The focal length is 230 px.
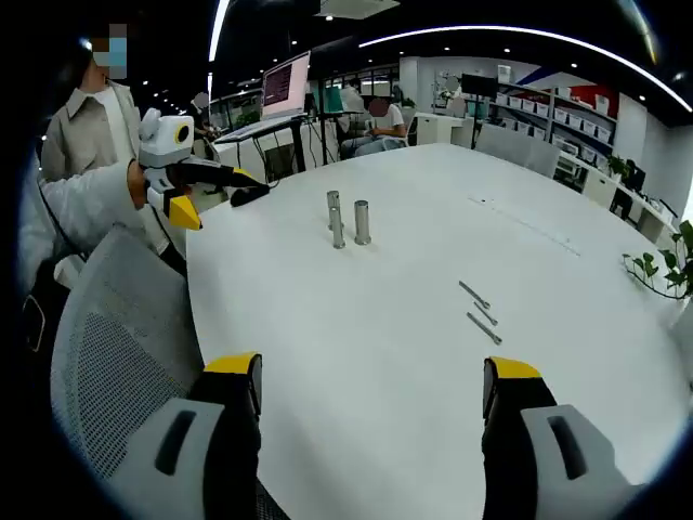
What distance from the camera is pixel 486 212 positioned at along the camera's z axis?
42.3cm

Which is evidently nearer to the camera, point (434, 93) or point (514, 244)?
point (514, 244)

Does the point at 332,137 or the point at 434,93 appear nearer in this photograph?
the point at 332,137

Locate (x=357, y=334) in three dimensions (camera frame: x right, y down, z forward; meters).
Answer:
(-0.002, 0.074, 0.228)

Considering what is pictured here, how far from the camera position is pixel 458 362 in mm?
193

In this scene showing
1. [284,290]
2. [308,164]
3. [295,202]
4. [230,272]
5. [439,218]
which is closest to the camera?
[284,290]

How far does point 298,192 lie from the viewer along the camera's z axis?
1.745ft

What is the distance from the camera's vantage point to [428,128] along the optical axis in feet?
10.500

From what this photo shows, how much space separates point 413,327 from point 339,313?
8.2cm

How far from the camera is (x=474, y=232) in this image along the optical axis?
0.366 meters

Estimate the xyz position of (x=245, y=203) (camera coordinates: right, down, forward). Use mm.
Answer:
(-287, -147, 509)

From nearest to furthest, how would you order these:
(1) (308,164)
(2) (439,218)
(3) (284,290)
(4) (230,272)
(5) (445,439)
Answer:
1. (5) (445,439)
2. (3) (284,290)
3. (4) (230,272)
4. (2) (439,218)
5. (1) (308,164)

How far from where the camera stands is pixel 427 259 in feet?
1.031

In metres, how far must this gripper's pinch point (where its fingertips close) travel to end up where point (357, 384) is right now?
0.077

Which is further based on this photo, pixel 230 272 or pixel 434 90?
pixel 434 90

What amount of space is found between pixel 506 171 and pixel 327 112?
1637 millimetres

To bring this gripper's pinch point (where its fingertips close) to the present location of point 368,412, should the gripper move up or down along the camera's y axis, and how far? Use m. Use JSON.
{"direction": "down", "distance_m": 0.065}

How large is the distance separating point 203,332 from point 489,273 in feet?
1.270

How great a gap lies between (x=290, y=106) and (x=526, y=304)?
0.873 meters

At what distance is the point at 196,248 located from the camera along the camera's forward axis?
1.223ft

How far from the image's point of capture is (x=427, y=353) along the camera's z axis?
0.672 feet

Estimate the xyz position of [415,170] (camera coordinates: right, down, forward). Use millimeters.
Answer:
(164, -273, 634)

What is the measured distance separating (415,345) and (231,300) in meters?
0.235

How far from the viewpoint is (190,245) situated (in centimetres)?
38.4

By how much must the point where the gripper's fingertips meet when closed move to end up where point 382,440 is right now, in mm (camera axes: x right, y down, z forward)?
(14, 82, 18)

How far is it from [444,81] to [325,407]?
223.14 inches

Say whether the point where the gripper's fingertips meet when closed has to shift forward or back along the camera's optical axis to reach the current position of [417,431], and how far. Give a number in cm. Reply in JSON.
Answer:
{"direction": "forward", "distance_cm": 2.1}
